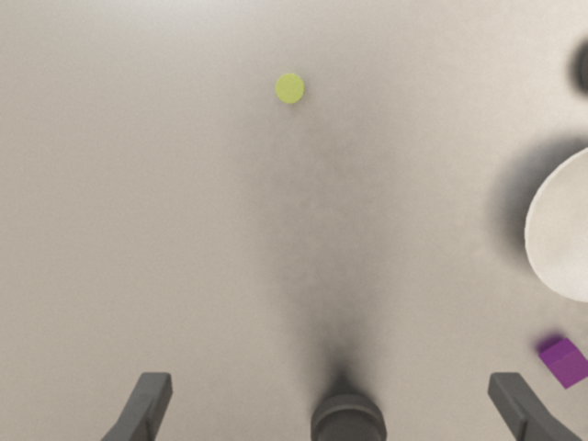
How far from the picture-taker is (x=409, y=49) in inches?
15.40

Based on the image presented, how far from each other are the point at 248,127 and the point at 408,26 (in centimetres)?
17.1

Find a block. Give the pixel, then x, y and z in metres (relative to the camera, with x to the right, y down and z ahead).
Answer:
(566, 363), at (0.293, 0.154, 0.465)

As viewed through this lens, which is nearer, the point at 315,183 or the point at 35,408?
the point at 315,183

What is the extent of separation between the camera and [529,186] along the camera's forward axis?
0.428 metres

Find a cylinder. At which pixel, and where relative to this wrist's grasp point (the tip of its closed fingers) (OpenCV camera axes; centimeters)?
(289, 88), offset (-1.3, -15.3, 24.0)

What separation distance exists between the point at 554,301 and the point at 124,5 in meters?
0.522

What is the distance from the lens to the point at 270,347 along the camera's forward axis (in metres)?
0.493

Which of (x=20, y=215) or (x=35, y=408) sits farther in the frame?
(x=35, y=408)

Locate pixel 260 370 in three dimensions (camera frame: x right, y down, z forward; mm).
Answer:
(-39, 175, 503)

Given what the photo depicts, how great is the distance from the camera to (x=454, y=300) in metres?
0.469

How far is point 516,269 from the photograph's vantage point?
0.456 metres

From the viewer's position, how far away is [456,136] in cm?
41.4

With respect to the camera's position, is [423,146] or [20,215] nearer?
[423,146]

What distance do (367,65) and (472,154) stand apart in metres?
0.134

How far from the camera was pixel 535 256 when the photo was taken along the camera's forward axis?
1.391 feet

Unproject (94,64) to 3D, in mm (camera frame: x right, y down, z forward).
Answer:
(-186, -145, 402)

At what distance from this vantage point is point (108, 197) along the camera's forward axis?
0.442m

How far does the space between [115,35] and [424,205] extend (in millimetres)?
335
